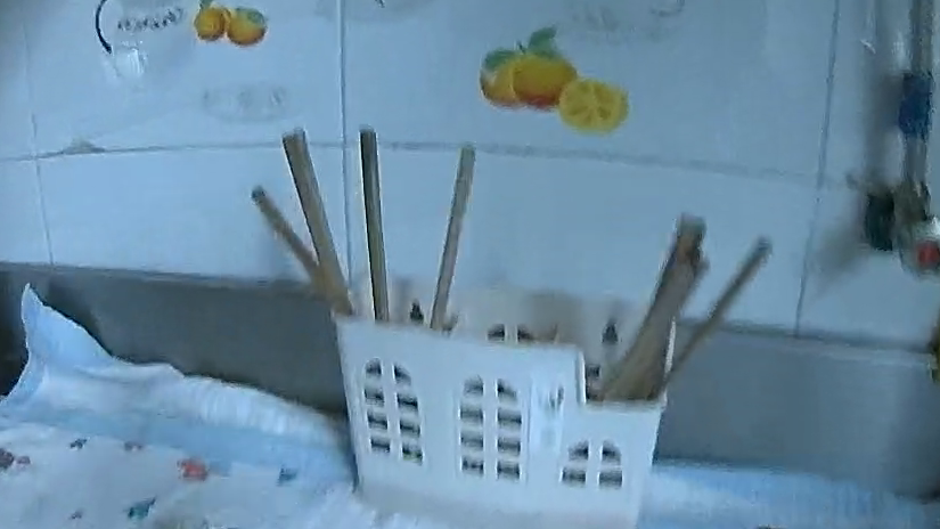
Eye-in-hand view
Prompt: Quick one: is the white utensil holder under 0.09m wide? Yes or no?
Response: no

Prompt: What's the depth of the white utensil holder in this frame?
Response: 0.403m

